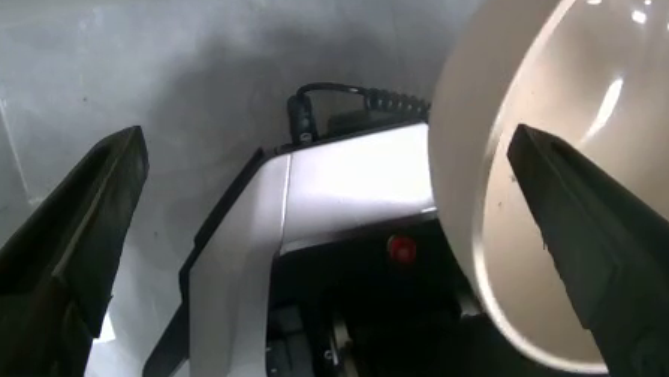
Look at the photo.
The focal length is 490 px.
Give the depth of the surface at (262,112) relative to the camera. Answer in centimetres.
67.0 centimetres
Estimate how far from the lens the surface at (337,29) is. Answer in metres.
0.656 metres
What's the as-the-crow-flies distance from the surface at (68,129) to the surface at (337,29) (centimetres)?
39.5 centimetres
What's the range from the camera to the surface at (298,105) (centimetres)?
47.8 centimetres
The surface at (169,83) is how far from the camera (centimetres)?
64.1 centimetres
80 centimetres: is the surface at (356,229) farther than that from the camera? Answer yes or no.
no
